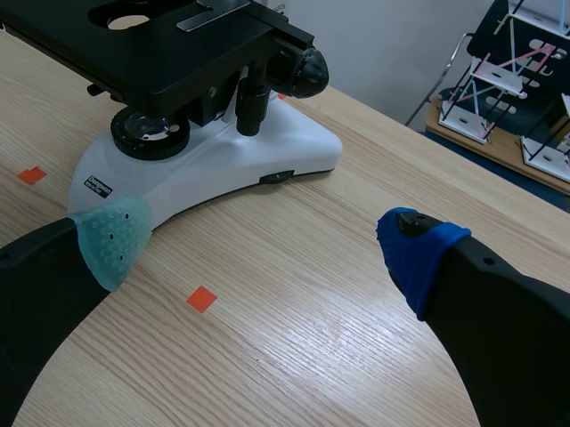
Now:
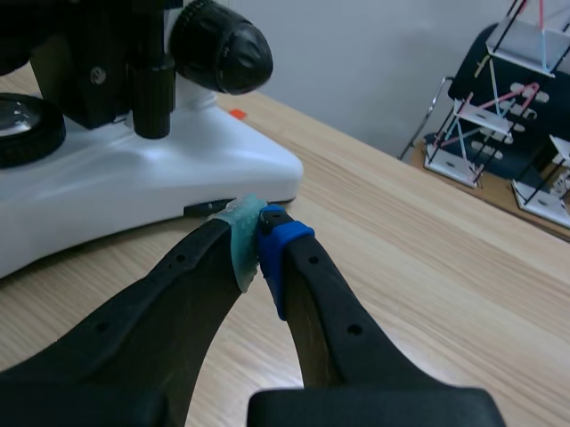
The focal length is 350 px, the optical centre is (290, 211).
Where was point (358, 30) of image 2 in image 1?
out of view
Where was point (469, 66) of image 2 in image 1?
[489, 23]
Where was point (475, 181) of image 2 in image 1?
[485, 138]
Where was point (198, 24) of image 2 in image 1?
[279, 52]
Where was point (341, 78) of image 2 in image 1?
[362, 31]
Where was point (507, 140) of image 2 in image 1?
[521, 96]
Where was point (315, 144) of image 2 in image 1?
[347, 119]
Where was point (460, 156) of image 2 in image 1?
[474, 112]
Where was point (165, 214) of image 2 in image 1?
[247, 183]
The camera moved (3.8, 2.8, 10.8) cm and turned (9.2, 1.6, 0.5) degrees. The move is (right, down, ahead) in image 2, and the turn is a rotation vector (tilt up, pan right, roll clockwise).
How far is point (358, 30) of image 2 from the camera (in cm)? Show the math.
In image 1: out of view, so can't triangulate
Estimated depth: about 110.2 cm
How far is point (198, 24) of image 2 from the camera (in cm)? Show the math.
In image 1: (279, 52)
Lens distortion: small
Without the rotation = (279, 52) rotated by (-9.2, -1.6, -0.5) degrees = (269, 116)
Shift in y = 116 - 24 = 92 px
Pixels from centre = 116 - 211 = -95 px
Depth = (focal length * move down - pixels from centre * move ahead) / shift = (350 * 2.8 - (-95) * 10.8) / 92 = (980 - (-1026)) / 92 = 2006 / 92 = 21.8 cm
